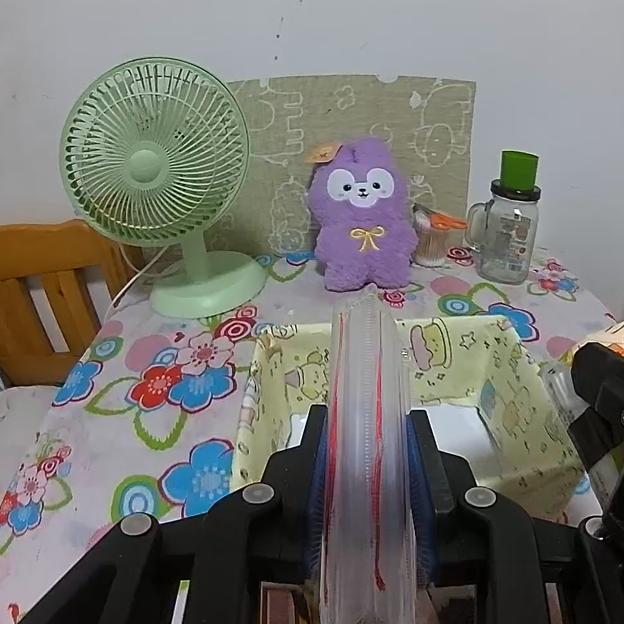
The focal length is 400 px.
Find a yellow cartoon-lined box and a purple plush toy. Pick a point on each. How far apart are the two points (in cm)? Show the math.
Yellow cartoon-lined box: at (466, 361), depth ≈ 32.1 cm
Purple plush toy: at (358, 195), depth ≈ 51.8 cm
Offset across the image ≈ 21.6 cm
Depth offset = 51.8 - 32.1 = 19.7 cm
Total distance = √(offset across the image² + depth offset²) = √(21.6² + 19.7²) = 29.2 cm
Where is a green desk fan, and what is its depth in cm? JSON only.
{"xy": [155, 140], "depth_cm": 33.2}
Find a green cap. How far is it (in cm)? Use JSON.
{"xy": [517, 166], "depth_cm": 48.0}
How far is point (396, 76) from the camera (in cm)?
52.2
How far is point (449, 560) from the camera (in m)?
0.061
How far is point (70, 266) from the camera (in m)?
0.573
